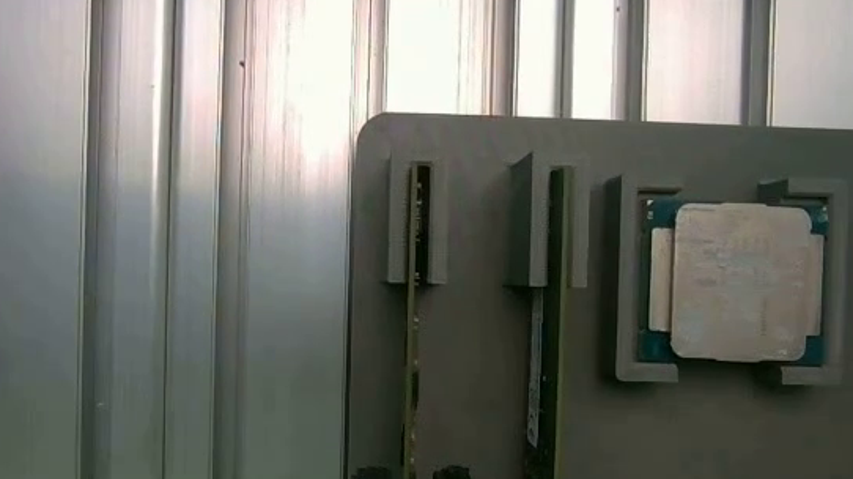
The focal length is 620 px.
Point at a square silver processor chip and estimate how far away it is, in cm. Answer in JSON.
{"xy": [742, 287], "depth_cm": 16.9}
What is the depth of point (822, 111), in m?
0.19
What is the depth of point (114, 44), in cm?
18.8
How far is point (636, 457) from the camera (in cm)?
18.2
